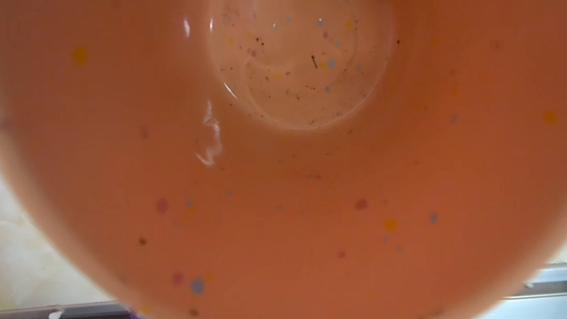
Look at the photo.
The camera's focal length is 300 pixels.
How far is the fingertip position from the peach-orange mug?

2.9 in.

